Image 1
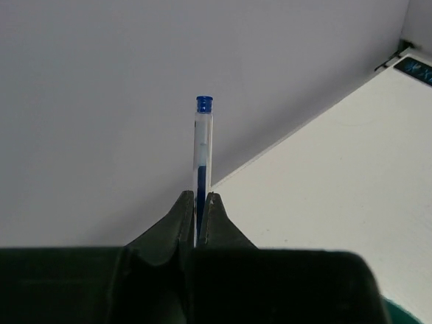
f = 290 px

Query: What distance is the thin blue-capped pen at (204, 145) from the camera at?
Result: 14.8 centimetres.
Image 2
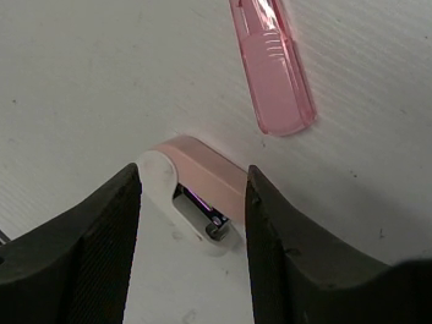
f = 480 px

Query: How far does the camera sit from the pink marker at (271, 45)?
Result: 21.6 centimetres.
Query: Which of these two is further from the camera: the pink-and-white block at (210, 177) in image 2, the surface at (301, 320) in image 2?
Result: The pink-and-white block at (210, 177) in image 2.
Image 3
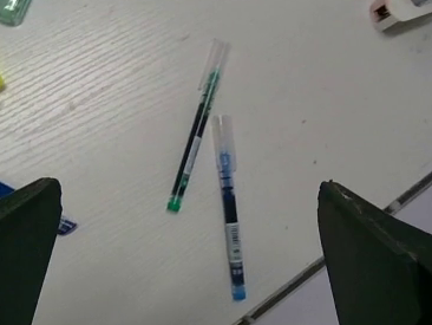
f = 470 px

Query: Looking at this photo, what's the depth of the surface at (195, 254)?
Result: 35.3 centimetres.
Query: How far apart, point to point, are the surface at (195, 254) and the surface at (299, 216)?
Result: 9.1 centimetres.
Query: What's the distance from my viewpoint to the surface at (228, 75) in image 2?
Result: 24.1 centimetres.
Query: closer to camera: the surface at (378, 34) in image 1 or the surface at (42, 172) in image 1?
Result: The surface at (42, 172) in image 1.
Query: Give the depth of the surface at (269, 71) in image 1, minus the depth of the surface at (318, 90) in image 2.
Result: 14.8 centimetres.
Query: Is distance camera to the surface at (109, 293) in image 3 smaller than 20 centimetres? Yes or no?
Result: No.
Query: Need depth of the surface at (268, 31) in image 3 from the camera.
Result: 38.6 centimetres.
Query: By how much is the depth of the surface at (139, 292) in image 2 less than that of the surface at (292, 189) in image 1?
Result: 5.9 centimetres.
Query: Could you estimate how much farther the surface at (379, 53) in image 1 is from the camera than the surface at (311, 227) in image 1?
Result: 13.7 centimetres.
